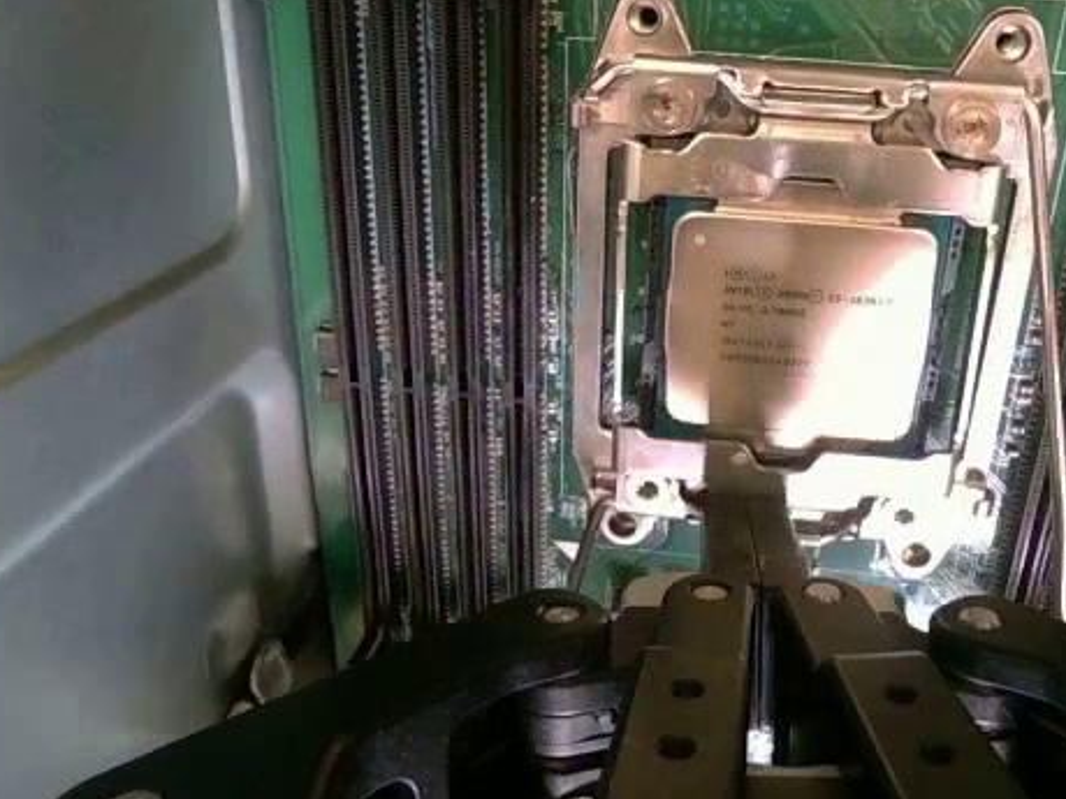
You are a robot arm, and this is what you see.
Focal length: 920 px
(1) If the arm slides the thin socket lever at column 1057, row 436 to the right in the image, does that move it away from or toward the cpu at column 807, row 327?
Solution: away from
(2) Of the right or left border of the picture, which does the cpu at column 807, row 327 sit nearer to?
Solution: right
